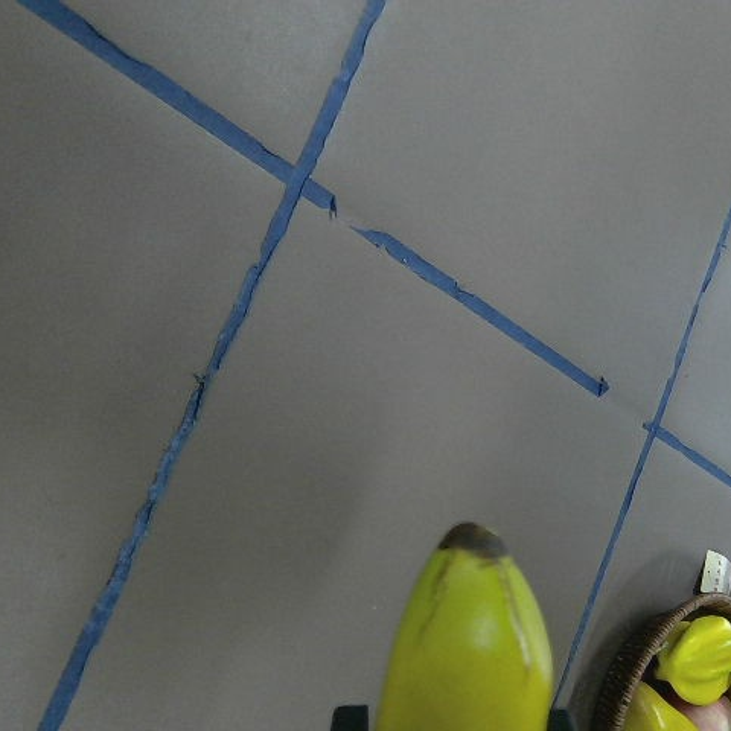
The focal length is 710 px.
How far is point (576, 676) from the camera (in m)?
0.588
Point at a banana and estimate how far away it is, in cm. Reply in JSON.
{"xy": [469, 669], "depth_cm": 12.2}
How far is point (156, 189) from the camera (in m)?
0.311
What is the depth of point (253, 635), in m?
0.381
